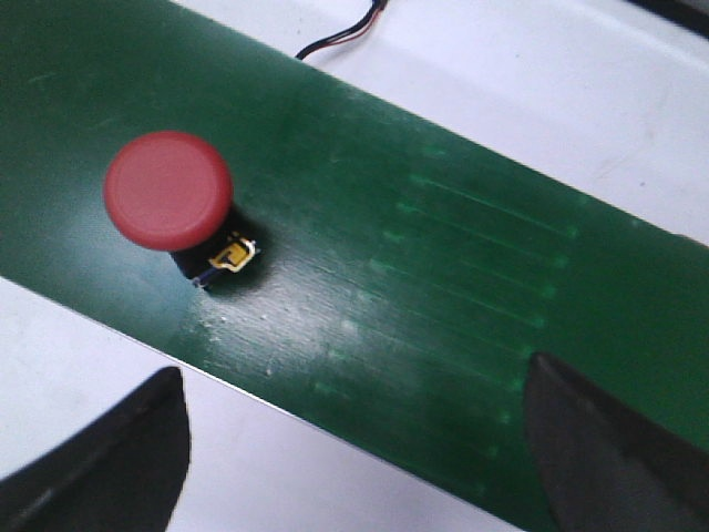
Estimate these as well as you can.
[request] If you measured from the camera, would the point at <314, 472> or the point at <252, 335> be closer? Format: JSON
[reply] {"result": "point at <252, 335>"}
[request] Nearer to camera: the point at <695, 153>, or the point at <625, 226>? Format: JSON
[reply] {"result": "point at <625, 226>"}
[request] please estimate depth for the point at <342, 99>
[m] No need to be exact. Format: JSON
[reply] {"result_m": 0.25}
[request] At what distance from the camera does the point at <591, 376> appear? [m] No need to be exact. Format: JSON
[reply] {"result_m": 0.24}
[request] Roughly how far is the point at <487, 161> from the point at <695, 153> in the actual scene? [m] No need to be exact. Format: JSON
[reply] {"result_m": 0.17}
